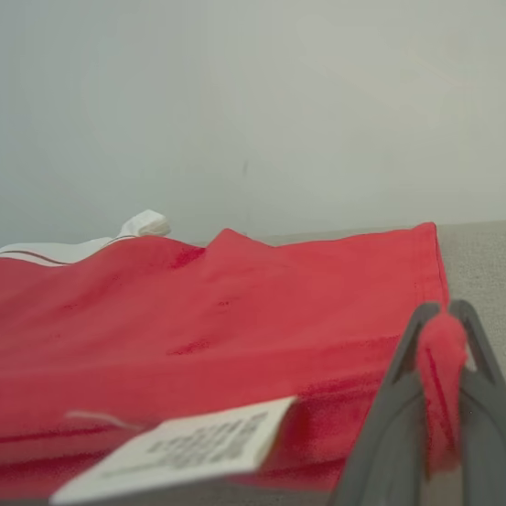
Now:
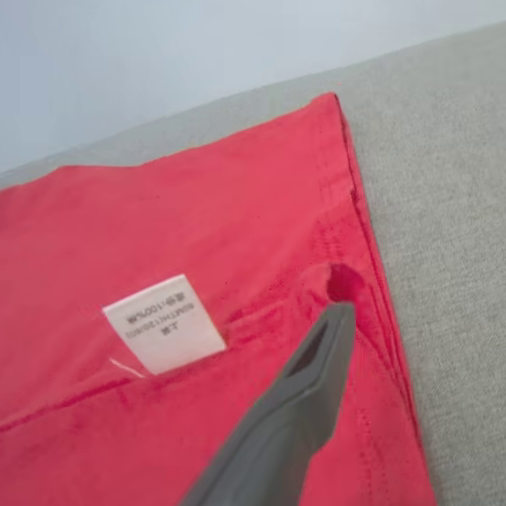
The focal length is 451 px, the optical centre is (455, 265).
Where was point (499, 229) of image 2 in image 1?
out of view
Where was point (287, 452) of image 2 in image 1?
on the gripper
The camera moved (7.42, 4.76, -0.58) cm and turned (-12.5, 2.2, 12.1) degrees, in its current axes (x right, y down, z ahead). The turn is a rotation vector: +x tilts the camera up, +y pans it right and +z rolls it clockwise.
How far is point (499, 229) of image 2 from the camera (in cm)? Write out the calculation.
Same point in image 1: out of view, so can't triangulate
Estimated depth: about 18.1 cm
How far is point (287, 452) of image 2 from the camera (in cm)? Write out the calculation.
Same point in image 1: it moves with the camera, so can't triangulate
Estimated depth: about 7.2 cm
